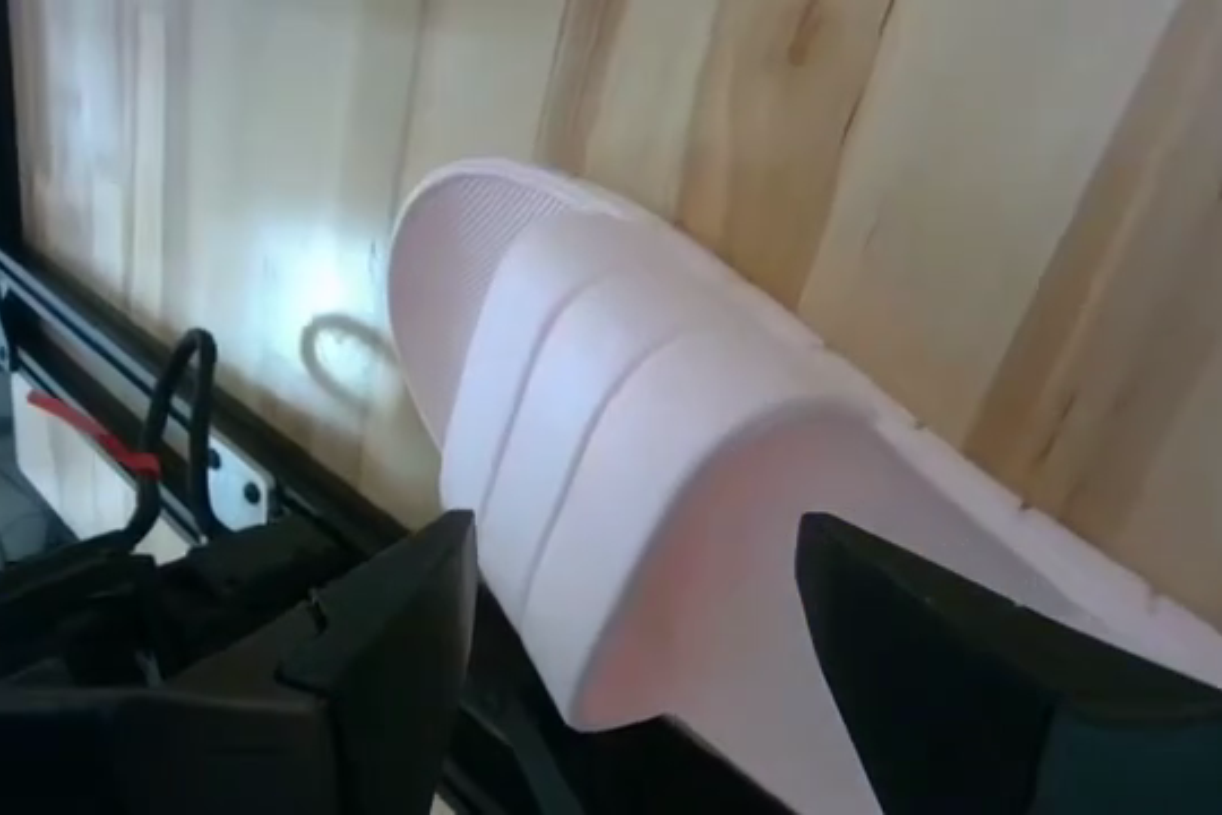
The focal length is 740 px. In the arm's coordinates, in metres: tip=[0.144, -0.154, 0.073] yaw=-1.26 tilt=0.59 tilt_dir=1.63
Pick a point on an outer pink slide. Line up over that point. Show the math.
Outer pink slide: pixel (652, 419)
Spot straight below the gripper: (709, 495)
Gap right in the image ≈ -0.013 m
Gap up in the image ≈ 0.013 m
Image right, in the arm's axes = (cos(yaw), sin(yaw)) = (cos(-1.26), sin(-1.26)) = (0.306, -0.952)
Image up, in the arm's axes = (-sin(yaw), cos(yaw)) = (0.952, 0.306)
Move = gap right · image right + gap up · image up = -0.013 · (0.306, -0.952) + 0.013 · (0.952, 0.306) = (0.008, 0.016) m
Goal = tip + move = (0.144, -0.154) + (0.008, 0.016) = (0.152, -0.138) m
Distance to move = √(0.008² + 0.016²) = 0.018 m
Already lined up (within 0.02 m)? 0.018 < 0.02, so yes
